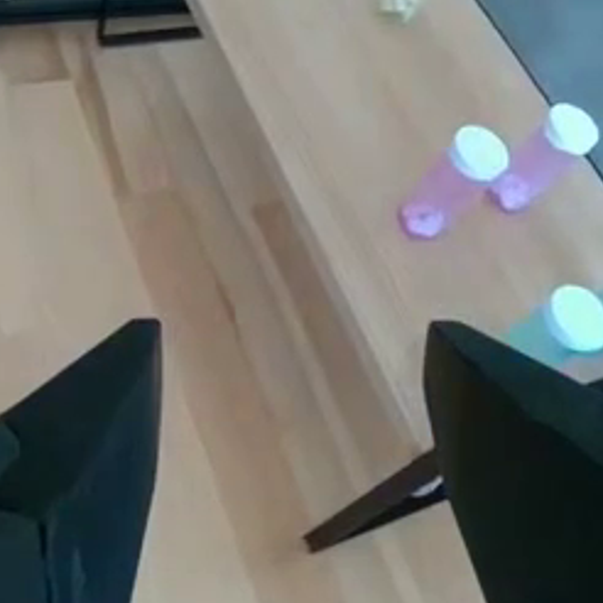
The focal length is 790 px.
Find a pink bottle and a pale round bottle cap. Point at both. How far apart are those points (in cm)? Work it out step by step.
Pink bottle: at (474, 160), depth ≈ 35.5 cm
Pale round bottle cap: at (577, 319), depth ≈ 32.2 cm
Difference in the image plane ≈ 7.5 cm
Depth difference = 35.5 - 32.2 = 3.3 cm
Distance = √(difference in the image plane² + depth difference²) = √(7.5² + 3.3²) = 8.2 cm
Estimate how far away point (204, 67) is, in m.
0.633
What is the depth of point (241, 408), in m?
0.484
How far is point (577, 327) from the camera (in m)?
0.320
